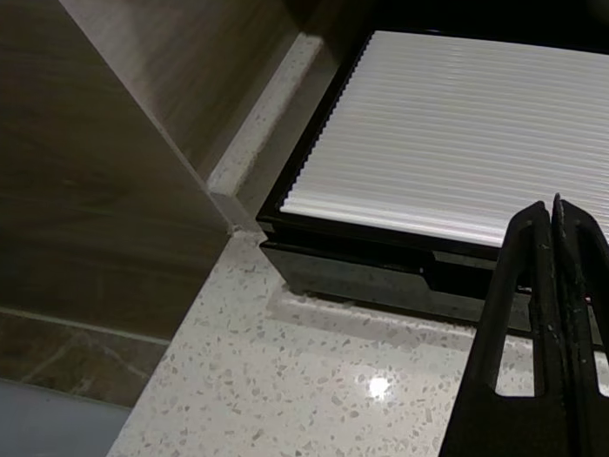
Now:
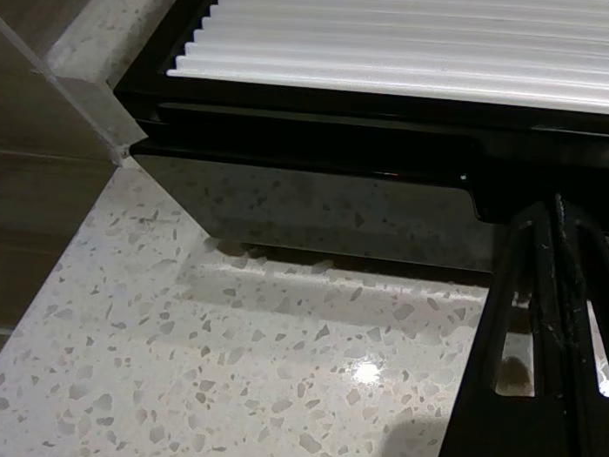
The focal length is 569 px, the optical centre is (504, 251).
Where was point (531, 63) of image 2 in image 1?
[457, 214]
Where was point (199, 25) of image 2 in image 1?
[295, 181]
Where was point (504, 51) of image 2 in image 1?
[445, 207]
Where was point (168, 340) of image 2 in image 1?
[261, 341]
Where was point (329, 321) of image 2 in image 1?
[350, 336]
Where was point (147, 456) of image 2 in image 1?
[250, 402]
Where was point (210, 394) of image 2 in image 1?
[284, 372]
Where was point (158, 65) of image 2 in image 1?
[275, 204]
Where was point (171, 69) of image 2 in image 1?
[281, 206]
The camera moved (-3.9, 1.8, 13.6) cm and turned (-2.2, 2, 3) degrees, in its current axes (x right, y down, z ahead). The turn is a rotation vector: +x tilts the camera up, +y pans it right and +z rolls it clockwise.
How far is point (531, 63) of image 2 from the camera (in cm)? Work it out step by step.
Same point in image 1: (457, 214)
Lens distortion: small
Without the rotation = (457, 214) rotated by (2.2, -2, -3) degrees = (434, 195)
Parallax in y = 195 - 63 = 132 px
Pixels from centre = 195 - 251 = -56 px
Depth = (focal length * move down - pixels from centre * move ahead) / parallax = (569 * 1.8 - (-56) * 13.6) / 132 = (1024.2 - (-761.6)) / 132 = 1785.8 / 132 = 13.5 cm
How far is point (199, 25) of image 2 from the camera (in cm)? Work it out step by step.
Same point in image 1: (295, 181)
Lens distortion: small
Without the rotation = (295, 181) rotated by (2.2, -2, -3) degrees = (267, 169)
Parallax in y = 169 - 25 = 144 px
Pixels from centre = 169 - 251 = -82 px
Depth = (focal length * move down - pixels from centre * move ahead) / parallax = (569 * 1.8 - (-82) * 13.6) / 144 = (1024.2 - (-1115.2)) / 144 = 2139.4 / 144 = 14.9 cm
